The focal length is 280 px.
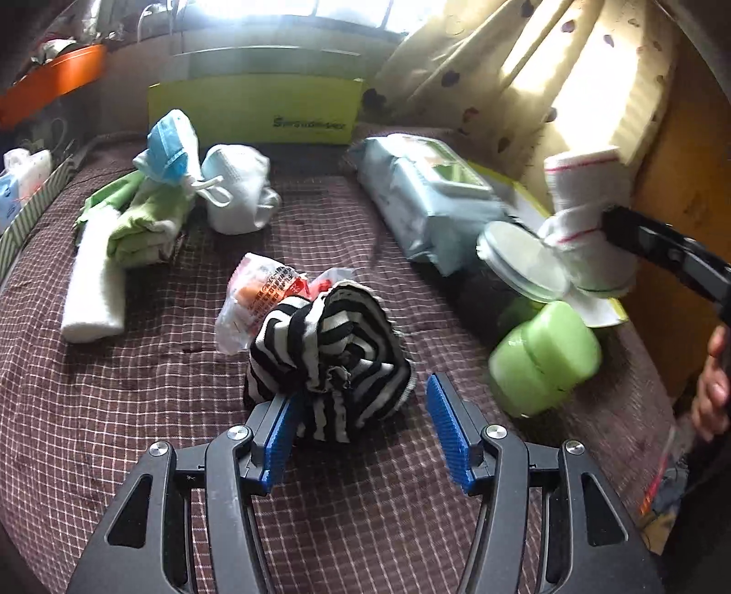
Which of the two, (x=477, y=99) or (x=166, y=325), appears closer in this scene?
(x=166, y=325)

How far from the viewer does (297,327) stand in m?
0.096

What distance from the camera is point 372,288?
0.181 meters

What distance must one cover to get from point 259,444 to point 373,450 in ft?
0.219

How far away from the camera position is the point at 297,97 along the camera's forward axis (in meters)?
0.263

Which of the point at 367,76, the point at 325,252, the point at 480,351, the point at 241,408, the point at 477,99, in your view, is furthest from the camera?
the point at 477,99

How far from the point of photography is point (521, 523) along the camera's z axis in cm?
4.1

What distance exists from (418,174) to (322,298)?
13.9 centimetres

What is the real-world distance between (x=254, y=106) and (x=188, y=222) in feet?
0.611

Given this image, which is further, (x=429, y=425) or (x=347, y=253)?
(x=347, y=253)

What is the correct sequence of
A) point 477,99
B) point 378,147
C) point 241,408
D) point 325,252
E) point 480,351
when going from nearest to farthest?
point 241,408, point 480,351, point 325,252, point 378,147, point 477,99

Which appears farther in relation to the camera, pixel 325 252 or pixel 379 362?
pixel 325 252

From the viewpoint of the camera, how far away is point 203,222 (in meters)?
0.185

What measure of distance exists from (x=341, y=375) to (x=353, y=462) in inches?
1.75

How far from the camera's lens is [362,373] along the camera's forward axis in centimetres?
12.3

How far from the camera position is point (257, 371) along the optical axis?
0.348 ft

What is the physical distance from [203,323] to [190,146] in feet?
0.409

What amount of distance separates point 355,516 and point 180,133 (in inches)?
9.66

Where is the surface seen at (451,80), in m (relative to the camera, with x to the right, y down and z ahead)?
(0.177, -0.457, 0.410)

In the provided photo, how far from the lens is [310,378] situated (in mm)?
102

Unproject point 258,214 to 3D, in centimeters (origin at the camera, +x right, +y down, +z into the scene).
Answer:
(-7.0, -6.2, 17.1)

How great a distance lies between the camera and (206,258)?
6.53 inches

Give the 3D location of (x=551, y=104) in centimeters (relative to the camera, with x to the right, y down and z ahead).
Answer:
(46.2, -49.7, 43.7)
